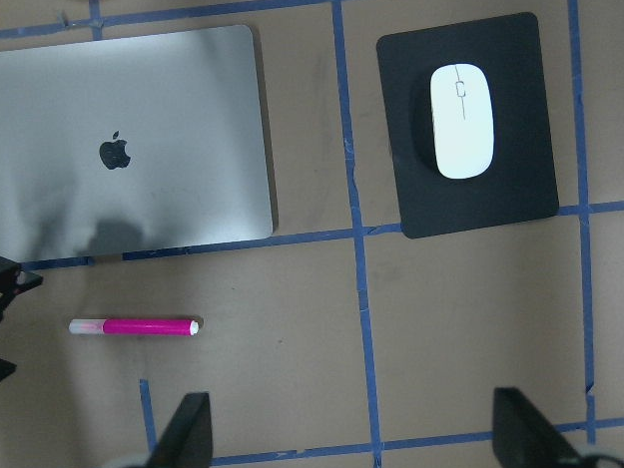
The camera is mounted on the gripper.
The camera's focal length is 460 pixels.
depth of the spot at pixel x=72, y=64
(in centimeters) 46.7 centimeters
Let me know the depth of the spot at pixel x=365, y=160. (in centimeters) 48.1 centimeters
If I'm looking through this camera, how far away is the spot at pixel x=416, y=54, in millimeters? 470 millimeters
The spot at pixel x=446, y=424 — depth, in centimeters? 51.0 centimeters
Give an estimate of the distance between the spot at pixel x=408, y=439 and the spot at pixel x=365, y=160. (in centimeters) 30.9 centimeters
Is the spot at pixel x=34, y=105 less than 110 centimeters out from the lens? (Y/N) Y
